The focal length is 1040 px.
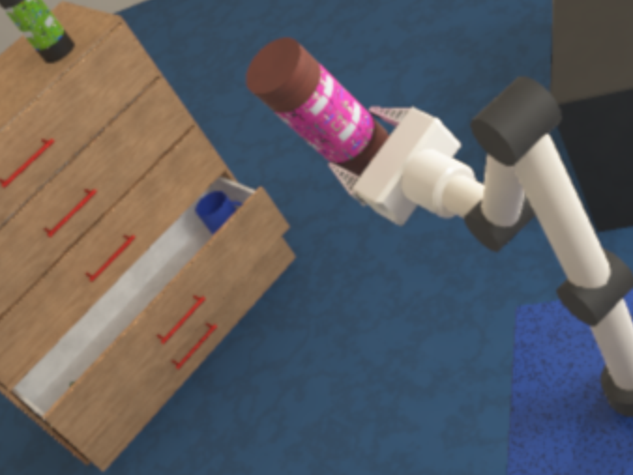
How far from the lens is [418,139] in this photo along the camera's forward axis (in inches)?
45.41

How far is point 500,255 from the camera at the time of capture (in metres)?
2.443

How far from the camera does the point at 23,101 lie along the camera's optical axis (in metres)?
2.222

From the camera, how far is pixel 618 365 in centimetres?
104.1

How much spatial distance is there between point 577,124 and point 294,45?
1.112 m

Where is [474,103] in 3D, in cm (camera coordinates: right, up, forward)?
(44.1, 37.3, 286.2)

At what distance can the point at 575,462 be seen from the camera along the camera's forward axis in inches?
42.60

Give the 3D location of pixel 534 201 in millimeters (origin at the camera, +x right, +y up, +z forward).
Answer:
(191, 32, 898)

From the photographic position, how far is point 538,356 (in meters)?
1.194

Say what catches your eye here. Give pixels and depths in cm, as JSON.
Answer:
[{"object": "bottle", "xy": [315, 105], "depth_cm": 117.5}]

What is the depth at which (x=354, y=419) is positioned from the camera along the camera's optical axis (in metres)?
2.313

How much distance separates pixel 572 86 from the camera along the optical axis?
2098mm
